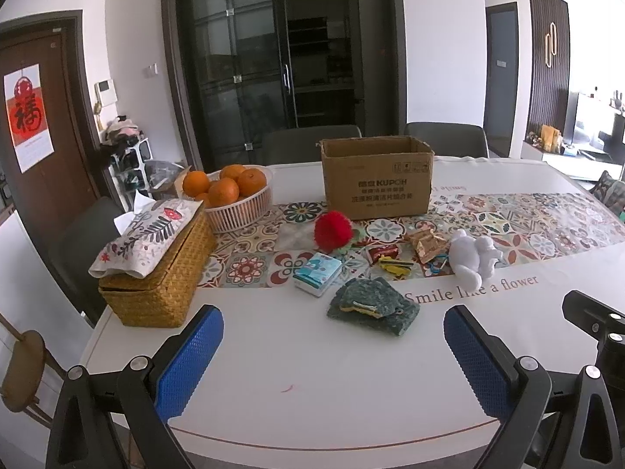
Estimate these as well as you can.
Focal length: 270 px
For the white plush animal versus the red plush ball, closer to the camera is the white plush animal.
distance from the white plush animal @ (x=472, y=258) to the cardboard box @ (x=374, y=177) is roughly 0.251 meters
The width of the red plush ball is 0.073 meters.
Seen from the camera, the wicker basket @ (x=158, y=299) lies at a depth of 0.337 meters.
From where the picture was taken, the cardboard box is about 0.532 meters away.
